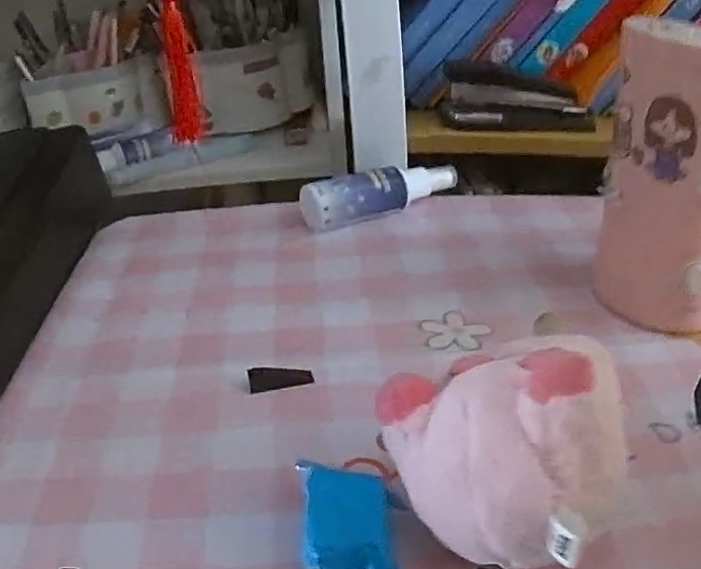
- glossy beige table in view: nope
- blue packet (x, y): 345,535
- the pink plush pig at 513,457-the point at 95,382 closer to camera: the pink plush pig at 513,457
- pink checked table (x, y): 187,346
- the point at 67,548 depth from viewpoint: 25.1 cm
